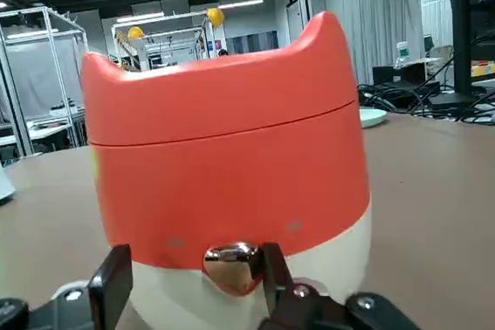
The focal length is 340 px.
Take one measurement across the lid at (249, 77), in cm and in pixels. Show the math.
True size ≈ 13.6 cm
Edges: (86, 106), (350, 60)
Size in pixels = √((350 - 86)² + (106 - 60)²) = 268 px
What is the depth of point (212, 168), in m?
0.147
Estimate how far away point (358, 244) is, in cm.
17.8
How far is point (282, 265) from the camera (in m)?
0.125
